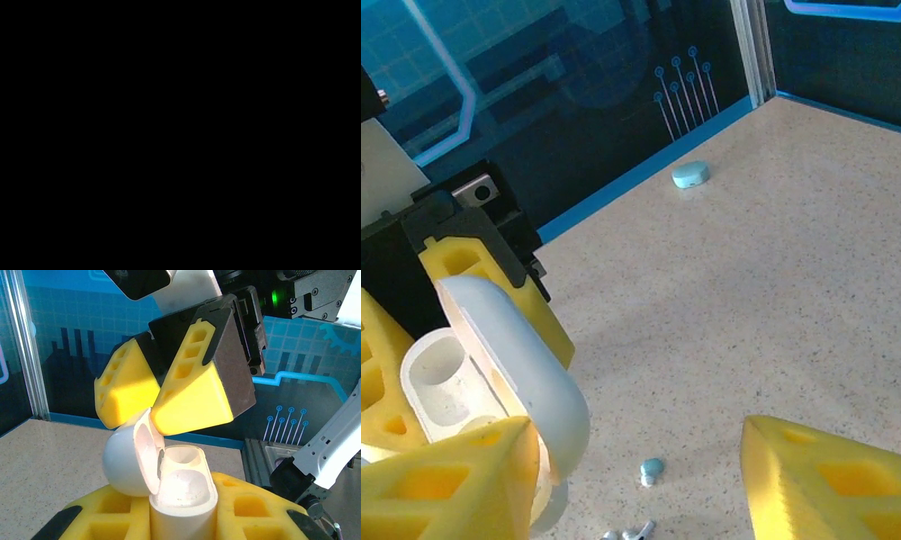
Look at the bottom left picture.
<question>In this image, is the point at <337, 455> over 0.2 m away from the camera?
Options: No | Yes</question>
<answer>Yes</answer>
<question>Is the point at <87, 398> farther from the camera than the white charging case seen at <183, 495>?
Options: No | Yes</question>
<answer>Yes</answer>
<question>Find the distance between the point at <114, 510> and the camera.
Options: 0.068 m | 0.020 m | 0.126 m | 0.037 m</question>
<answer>0.068 m</answer>
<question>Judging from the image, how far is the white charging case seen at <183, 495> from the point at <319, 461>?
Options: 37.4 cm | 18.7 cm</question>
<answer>37.4 cm</answer>
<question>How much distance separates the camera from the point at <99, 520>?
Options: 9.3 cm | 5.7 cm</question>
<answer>5.7 cm</answer>
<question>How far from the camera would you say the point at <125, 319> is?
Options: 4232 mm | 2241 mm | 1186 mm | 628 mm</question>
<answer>628 mm</answer>
